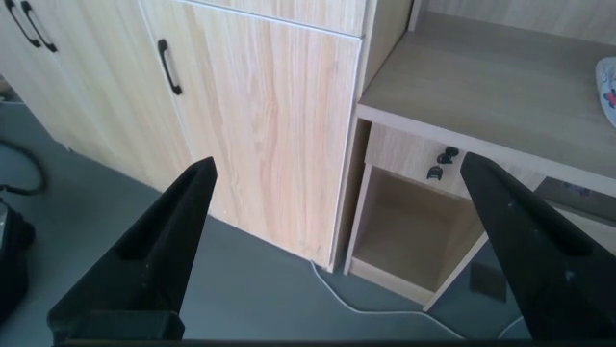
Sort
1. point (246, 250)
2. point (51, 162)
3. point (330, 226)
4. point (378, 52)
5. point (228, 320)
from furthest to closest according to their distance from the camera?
point (51, 162) → point (246, 250) → point (228, 320) → point (330, 226) → point (378, 52)

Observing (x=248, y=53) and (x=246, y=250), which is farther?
(x=246, y=250)

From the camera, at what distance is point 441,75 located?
0.612 metres

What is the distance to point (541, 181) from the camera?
50.6 cm

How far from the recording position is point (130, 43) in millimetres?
687

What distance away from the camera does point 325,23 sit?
476 millimetres

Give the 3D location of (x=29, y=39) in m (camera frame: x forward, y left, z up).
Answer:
(0.829, 0.731, 0.380)

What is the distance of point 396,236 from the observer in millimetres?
1027

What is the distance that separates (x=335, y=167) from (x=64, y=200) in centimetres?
115.9

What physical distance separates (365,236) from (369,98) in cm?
57.5

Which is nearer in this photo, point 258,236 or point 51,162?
point 258,236

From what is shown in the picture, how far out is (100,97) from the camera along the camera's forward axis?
900 mm

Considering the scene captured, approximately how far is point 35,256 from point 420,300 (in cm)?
132.1

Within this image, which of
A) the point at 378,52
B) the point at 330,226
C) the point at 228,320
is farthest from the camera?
the point at 228,320

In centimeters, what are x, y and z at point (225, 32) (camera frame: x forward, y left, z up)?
(56.1, 14.5, 26.8)

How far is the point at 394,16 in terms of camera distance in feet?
1.886

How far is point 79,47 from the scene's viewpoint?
0.782 meters

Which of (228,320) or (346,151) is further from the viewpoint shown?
(228,320)

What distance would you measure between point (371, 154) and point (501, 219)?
0.537m

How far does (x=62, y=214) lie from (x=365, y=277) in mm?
1152

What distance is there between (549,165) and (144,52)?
2.602ft

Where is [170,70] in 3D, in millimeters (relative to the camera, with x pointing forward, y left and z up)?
(689, 299, 245)

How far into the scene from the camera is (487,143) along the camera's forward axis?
495 mm
